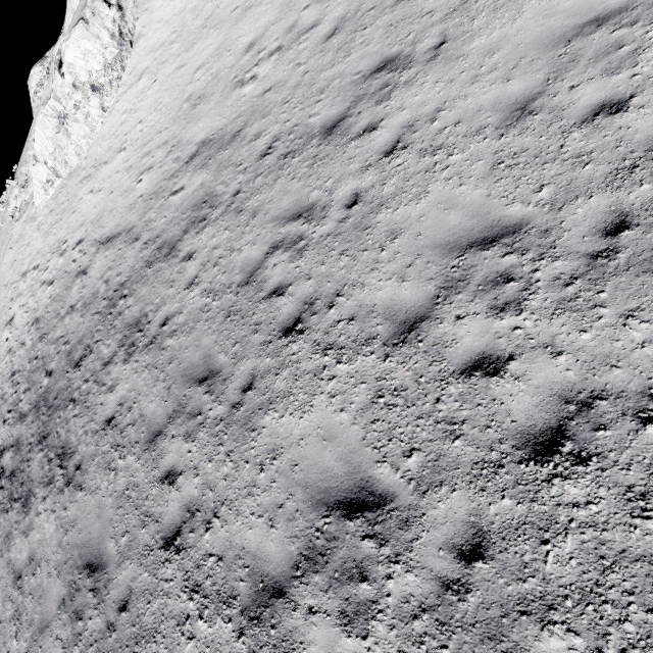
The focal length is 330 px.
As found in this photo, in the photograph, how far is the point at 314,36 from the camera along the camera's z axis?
390 inches

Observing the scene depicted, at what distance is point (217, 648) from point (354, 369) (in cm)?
413

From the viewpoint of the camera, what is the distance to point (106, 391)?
8.99 m

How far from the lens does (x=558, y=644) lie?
285 centimetres

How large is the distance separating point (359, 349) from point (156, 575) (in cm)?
502

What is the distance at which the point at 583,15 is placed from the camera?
17.9ft

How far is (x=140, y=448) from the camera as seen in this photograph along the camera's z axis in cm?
709

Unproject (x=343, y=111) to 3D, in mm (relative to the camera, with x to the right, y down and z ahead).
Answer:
(410, -5232, 7953)

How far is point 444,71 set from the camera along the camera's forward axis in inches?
261

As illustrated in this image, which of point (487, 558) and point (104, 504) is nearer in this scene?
point (487, 558)

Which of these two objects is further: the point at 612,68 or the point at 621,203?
the point at 612,68

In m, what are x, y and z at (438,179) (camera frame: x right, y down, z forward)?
(1.94, -2.56, 5.67)

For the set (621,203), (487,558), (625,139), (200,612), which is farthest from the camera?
(200,612)

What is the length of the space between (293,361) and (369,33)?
8.92 meters

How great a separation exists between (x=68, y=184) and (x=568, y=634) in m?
26.5

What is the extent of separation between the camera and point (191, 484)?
19.1 ft

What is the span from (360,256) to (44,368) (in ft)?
45.9

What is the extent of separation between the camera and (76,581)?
647 cm

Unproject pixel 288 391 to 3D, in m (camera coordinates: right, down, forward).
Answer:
(-0.64, 1.09, 5.48)

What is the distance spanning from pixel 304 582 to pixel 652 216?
611 centimetres

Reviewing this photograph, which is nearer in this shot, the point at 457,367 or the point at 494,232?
the point at 457,367

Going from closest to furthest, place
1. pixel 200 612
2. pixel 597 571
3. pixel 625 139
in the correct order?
pixel 597 571 < pixel 625 139 < pixel 200 612

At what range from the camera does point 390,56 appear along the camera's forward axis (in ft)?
25.5
